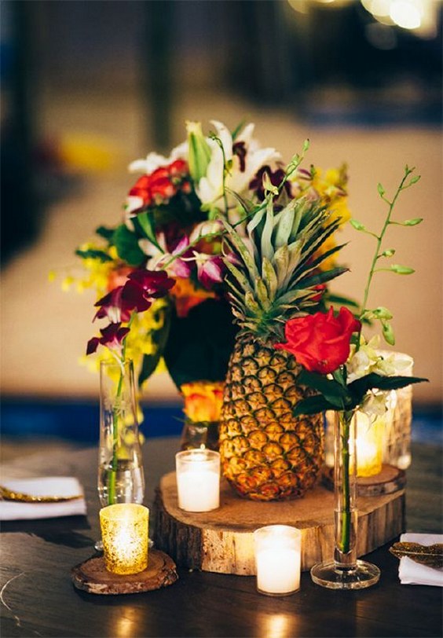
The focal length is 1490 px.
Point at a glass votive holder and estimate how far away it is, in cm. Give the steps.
Position in the image: (278, 559)
Opposite edges: (277, 525), (278, 595)
Span in the image = sqrt((278 - 277)^2 + (595 - 525)^2) = 70 px
Real span: about 6.6 cm
Depth = focal length * real span / span in the image = 1490 * 6.6 / 70 = 140.5 cm
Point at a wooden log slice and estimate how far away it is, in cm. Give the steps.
Position in the image: (246, 517)
Opposite edges: (154, 533), (404, 519)
Span in the image = sqrt((404 - 154)^2 + (533 - 519)^2) = 250 px
Real span: about 25.3 cm
Depth = focal length * real span / span in the image = 1490 * 25.3 / 250 = 150.8 cm
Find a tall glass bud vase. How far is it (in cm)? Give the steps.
Position in the image: (345, 517)
Opposite edges: (345, 412), (345, 588)
Span in the image = 588 - 412 = 176 px
Real span: about 16.8 cm
Depth = focal length * real span / span in the image = 1490 * 16.8 / 176 = 142.2 cm
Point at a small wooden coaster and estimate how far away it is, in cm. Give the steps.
Position in the image: (126, 583)
Opposite edges: (72, 580), (176, 572)
Span in the image = sqrt((176 - 72)^2 + (580 - 572)^2) = 104 px
Real span: about 10.0 cm
Depth = focal length * real span / span in the image = 1490 * 10.0 / 104 = 143.3 cm
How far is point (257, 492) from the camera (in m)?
1.554
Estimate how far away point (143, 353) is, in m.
1.709
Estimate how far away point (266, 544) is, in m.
1.413
